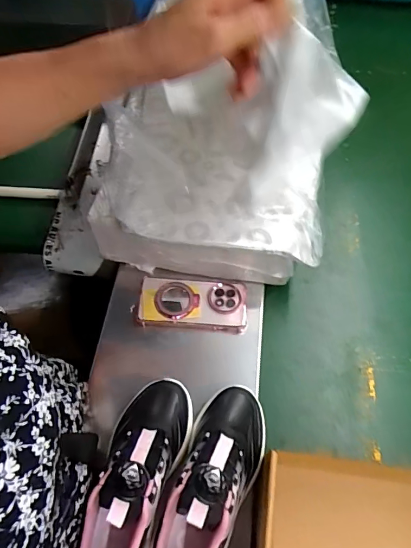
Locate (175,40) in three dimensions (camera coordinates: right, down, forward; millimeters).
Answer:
(-20, -155, 271)

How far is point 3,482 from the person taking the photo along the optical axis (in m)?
0.24

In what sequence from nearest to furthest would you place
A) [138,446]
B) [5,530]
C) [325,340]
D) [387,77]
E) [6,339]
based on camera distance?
[5,530] < [6,339] < [138,446] < [325,340] < [387,77]

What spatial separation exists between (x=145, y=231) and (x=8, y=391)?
331 millimetres

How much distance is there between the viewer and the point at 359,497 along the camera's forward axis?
0.52 m

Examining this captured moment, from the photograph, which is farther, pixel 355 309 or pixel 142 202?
pixel 355 309

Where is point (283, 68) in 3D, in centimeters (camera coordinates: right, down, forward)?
(6.0, -15.7, 31.2)

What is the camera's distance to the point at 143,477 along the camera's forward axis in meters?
0.42

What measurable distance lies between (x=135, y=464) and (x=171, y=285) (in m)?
0.28

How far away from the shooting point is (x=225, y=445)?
0.46 metres

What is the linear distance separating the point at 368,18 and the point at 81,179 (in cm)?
92.2

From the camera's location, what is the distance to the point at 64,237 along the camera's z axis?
772mm

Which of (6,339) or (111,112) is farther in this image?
(111,112)

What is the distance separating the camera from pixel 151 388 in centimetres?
52.5

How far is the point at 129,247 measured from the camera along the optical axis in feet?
2.01

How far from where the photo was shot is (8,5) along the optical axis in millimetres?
1019

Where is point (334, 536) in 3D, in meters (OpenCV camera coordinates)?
(0.162, 0.328, 0.510)

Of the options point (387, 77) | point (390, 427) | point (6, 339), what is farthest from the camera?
point (387, 77)

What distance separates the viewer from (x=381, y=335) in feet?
2.09

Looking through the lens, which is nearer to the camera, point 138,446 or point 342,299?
point 138,446

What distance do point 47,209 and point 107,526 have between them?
1.965 feet

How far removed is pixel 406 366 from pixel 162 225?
41.9cm

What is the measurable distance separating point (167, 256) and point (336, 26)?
0.93 meters
